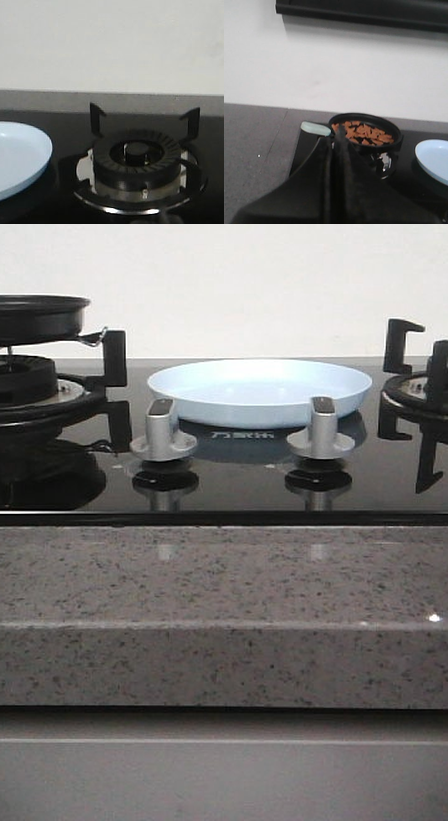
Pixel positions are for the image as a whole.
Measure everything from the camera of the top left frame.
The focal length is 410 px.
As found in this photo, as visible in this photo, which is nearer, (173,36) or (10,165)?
(10,165)

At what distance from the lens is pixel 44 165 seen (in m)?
0.512

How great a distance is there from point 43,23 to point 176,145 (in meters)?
0.361

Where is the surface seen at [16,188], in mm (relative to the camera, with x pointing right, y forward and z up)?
(-107, 473, -86)

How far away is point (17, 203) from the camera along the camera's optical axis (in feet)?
1.562

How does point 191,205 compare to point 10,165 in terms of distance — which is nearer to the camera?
point 191,205

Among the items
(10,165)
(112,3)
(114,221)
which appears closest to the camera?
(114,221)

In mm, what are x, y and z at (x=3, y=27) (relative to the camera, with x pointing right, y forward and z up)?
(-188, 762, 148)

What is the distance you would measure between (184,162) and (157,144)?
0.136ft

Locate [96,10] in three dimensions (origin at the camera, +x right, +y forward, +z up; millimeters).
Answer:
(-25, 722, 172)

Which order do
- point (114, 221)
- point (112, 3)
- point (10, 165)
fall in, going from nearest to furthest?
point (114, 221) < point (10, 165) < point (112, 3)

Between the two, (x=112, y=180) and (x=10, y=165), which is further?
(x=10, y=165)

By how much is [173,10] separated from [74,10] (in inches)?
6.58

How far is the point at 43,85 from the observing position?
804 mm

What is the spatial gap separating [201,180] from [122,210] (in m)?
0.108

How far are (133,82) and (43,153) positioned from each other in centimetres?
27.8

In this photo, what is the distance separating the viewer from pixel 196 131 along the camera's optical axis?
574 mm

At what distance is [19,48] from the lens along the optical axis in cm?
77.5

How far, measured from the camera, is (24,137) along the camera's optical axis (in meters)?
0.594

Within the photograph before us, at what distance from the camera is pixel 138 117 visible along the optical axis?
2.232 ft

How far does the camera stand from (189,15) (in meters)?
0.700

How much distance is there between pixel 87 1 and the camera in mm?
716

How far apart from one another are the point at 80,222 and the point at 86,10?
40.7 centimetres
